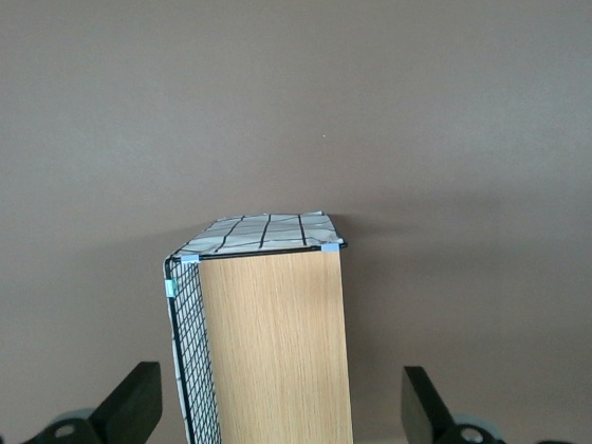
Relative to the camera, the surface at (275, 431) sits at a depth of 40.8 cm.
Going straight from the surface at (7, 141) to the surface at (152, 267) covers 24.6 cm.
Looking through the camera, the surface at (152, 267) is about 55.9 cm away.
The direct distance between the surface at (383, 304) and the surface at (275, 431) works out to 23.5 cm.
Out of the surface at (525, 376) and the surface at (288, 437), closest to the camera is the surface at (288, 437).
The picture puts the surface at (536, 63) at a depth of 53.0 cm.
